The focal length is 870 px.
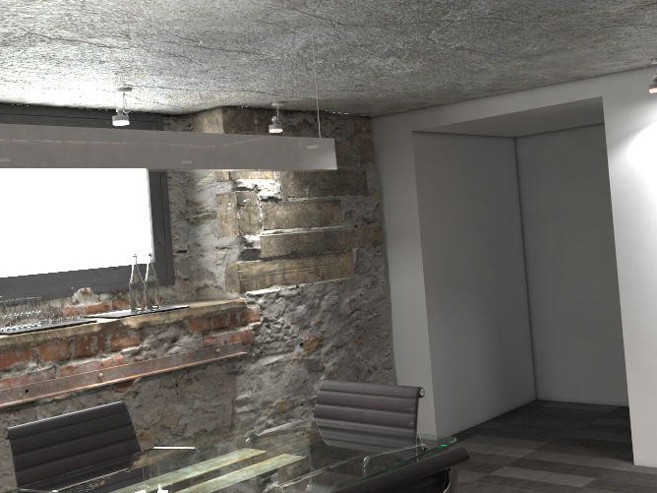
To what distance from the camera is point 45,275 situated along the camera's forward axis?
14.2 ft

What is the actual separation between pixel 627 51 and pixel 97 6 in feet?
8.57

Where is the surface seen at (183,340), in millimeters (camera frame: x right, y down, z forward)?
(-742, 482, 4483)

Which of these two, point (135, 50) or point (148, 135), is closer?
point (148, 135)

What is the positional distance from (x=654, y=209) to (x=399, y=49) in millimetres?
1867

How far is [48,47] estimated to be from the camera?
3.12m

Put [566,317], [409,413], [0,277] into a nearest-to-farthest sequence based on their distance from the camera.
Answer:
[409,413]
[0,277]
[566,317]

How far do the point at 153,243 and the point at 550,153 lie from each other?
3.18 meters

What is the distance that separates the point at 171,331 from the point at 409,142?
212cm

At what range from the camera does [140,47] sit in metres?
3.23

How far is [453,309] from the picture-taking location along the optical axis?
5.92m

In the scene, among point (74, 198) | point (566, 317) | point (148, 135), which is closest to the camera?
point (148, 135)

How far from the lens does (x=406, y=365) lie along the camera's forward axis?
581 centimetres

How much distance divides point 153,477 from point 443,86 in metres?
2.85

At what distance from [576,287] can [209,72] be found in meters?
3.68

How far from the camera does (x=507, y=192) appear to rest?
21.5 ft

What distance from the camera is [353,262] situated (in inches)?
219

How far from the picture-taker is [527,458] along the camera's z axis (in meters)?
5.15

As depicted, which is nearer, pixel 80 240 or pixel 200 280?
pixel 80 240

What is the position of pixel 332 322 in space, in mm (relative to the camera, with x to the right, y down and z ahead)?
(27, 463, 5378)

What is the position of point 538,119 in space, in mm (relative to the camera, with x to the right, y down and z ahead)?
(1365, -825, 5646)

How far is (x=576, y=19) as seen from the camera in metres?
3.34

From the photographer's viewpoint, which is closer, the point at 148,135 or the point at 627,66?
the point at 148,135
